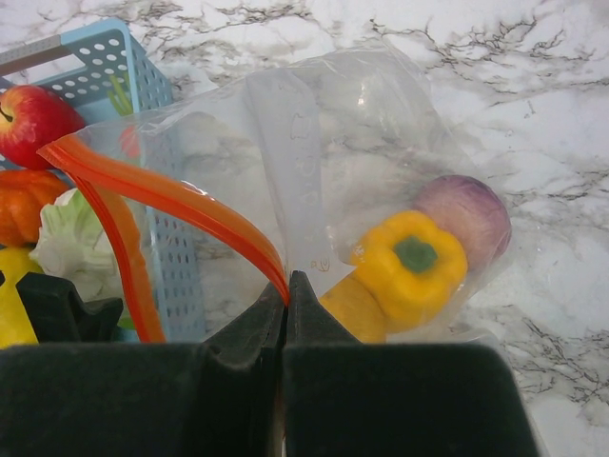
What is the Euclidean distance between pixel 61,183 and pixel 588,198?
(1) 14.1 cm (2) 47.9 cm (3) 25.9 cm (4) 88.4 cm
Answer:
2
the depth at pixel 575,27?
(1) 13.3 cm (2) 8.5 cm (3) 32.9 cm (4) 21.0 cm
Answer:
3
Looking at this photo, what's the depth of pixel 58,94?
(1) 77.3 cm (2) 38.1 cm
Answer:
2
